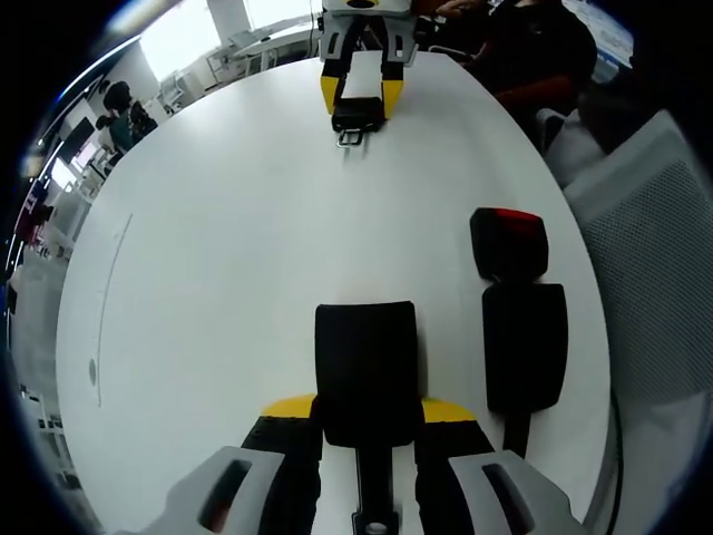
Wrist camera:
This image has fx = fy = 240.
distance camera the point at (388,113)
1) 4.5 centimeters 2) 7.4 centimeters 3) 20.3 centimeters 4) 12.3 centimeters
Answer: 3) 20.3 centimeters
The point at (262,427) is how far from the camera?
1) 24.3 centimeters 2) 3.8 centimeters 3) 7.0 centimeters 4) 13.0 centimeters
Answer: 3) 7.0 centimeters
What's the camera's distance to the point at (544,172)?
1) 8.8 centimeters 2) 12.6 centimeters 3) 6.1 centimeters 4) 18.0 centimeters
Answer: 4) 18.0 centimeters
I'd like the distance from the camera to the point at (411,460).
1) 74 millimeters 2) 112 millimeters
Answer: 2) 112 millimeters
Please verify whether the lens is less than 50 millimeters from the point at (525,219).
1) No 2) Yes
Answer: 1) No
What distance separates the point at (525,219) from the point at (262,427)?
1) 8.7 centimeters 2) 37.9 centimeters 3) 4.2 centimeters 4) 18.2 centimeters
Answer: 4) 18.2 centimeters
